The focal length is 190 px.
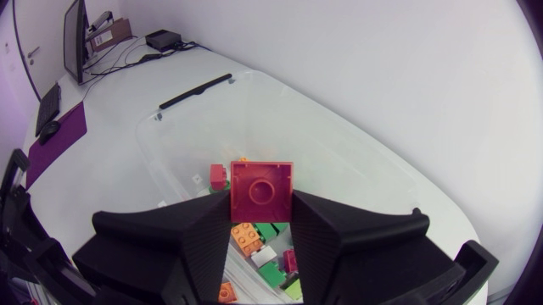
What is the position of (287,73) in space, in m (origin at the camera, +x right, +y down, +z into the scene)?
(0.071, -0.211, 0.556)

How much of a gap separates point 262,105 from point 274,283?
9.56 inches

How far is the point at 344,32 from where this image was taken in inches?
14.43

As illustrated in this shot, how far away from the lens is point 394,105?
37.7cm

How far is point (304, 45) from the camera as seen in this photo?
1.511 ft

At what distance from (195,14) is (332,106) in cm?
67.9

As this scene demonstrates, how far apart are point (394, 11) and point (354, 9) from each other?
9.4 cm

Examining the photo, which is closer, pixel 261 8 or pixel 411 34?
pixel 411 34

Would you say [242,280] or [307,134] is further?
[307,134]

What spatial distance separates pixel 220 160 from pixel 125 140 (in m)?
0.276

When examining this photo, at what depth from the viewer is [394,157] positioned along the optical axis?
411 mm

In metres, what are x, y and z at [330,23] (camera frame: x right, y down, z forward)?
(0.157, -0.283, 0.374)

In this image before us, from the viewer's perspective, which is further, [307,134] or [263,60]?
[263,60]

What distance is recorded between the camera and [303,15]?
1.327 feet

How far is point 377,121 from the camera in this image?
0.434m

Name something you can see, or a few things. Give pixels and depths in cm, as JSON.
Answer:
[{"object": "container", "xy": [340, 148], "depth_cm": 21.9}, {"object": "red brick", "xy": [260, 191], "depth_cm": 9.9}]

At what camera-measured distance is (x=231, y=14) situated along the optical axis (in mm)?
547

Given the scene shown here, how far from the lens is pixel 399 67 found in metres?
0.321
